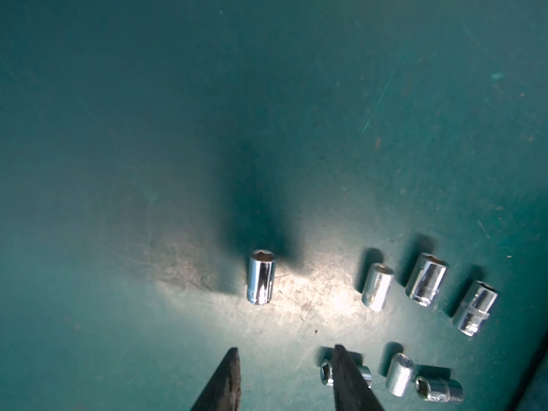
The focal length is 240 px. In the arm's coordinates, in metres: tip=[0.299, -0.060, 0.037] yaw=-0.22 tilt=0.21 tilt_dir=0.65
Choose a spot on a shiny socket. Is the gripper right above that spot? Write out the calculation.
Shiny socket: at (471, 315)
Going straight down, the gripper lands at: (281, 298)
Error right in the image ≈ 0.098 m
Error up in the image ≈ -0.014 m
Image right, in the arm's axes = (cos(yaw), sin(yaw)) = (cos(-0.22), sin(-0.22)) = (0.976, -0.218)
Image up, in the arm's axes = (-sin(yaw), cos(yaw)) = (0.218, 0.976)
Move = error right × image right + error up × image up = 0.098 × (0.976, -0.218) + (-0.014) × (0.218, 0.976) = (0.093, -0.035) m
New position = tip + move = (0.299, -0.060) + (0.093, -0.035) = (0.392, -0.095) m
Length of the move = √(0.093² + (-0.035)²) = 0.099 m
Lined up (within 0.02 m)? 0.099 ≥ 0.02, so no
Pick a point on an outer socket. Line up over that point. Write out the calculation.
Outer socket: at (262, 260)
Going straight down, the gripper lands at: (281, 298)
Error right in the image ≈ -0.008 m
Error up in the image ≈ 0.025 m
Image right, in the arm's axes = (cos(yaw), sin(yaw)) = (cos(-0.22), sin(-0.22)) = (0.976, -0.218)
Image up, in the arm's axes = (-sin(yaw), cos(yaw)) = (0.218, 0.976)
Move = error right × image right + error up × image up = -0.008 × (0.976, -0.218) + 0.025 × (0.218, 0.976) = (-0.002, 0.026) m
New position = tip + move = (0.299, -0.060) + (-0.002, 0.026) = (0.297, -0.034) m
Length of the move = √((-0.002)² + 0.026²) = 0.026 m
Lined up to begin with (within 0.02 m)? 0.026 ≥ 0.02, so no
